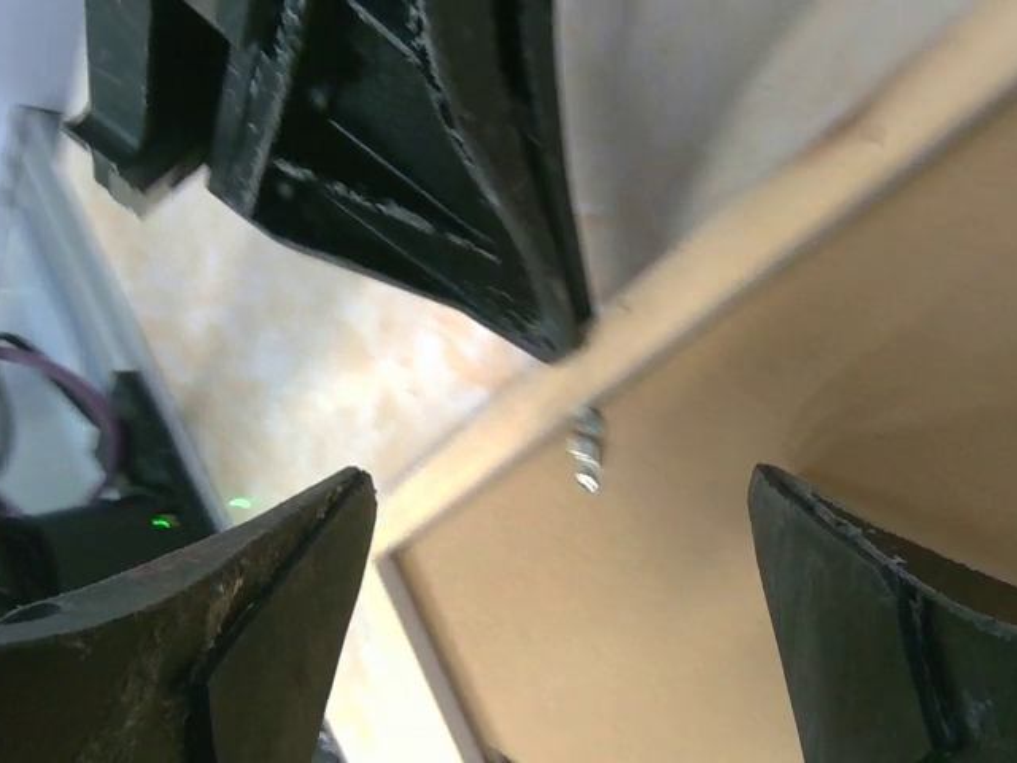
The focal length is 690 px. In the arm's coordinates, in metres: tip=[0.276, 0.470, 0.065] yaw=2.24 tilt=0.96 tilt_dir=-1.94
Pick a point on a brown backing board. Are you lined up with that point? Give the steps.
Brown backing board: pixel (982, 366)
Spot straight below the gripper: (644, 456)
Gap right in the image ~ 0.075 m
Gap up in the image ~ 0.026 m
Image right, in the arm's axes = (cos(yaw), sin(yaw)) = (cos(2.24), sin(2.24)) = (-0.620, 0.784)
Image up, in the arm's axes = (-sin(yaw), cos(yaw)) = (-0.784, -0.620)
Move = gap right * image right + gap up * image up = 0.075 * (-0.620, 0.784) + 0.026 * (-0.784, -0.620) = (-0.067, 0.043) m
New position = tip + move = (0.276, 0.470) + (-0.067, 0.043) = (0.209, 0.513) m
Length of the move = sqrt((-0.067)**2 + 0.043**2) = 0.080 m
Lined up (within 0.02 m)? 0.080 >= 0.02, so no
